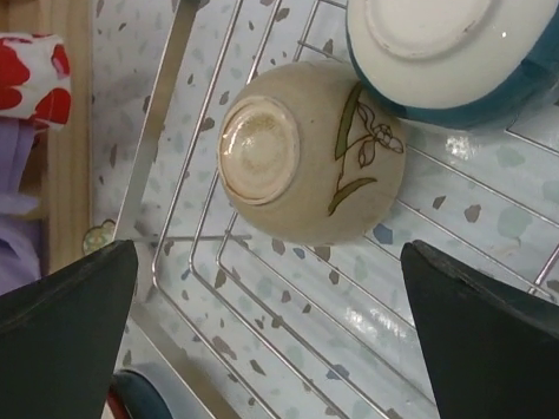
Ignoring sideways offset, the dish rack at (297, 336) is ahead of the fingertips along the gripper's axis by 6.1 centimeters.
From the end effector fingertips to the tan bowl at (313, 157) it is 9.6 centimeters.
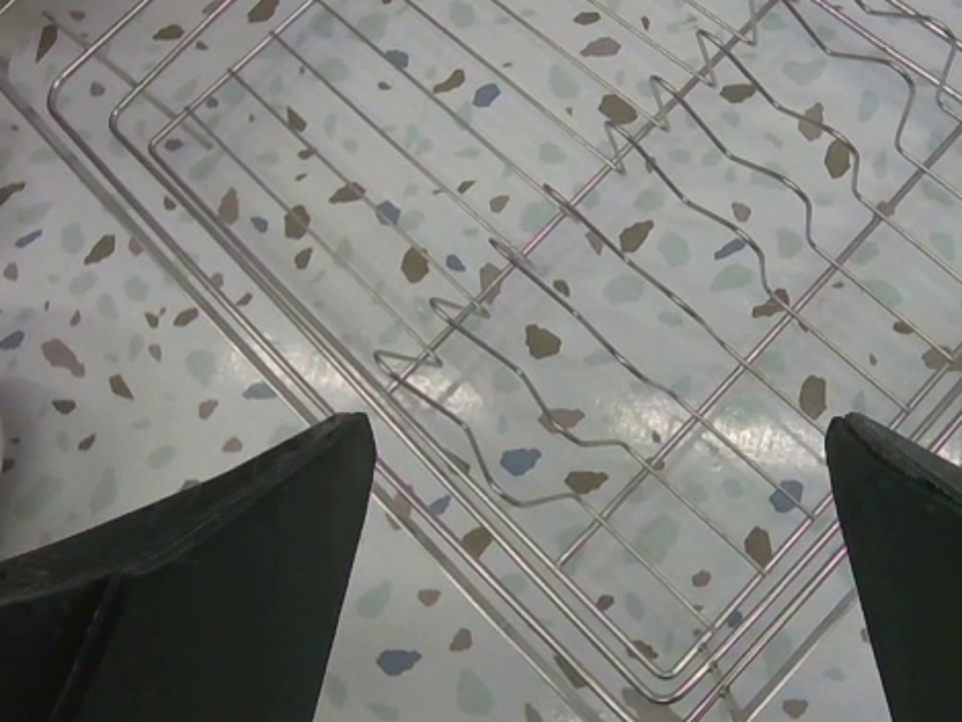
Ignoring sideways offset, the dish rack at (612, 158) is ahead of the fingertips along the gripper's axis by 24.5 centimeters.
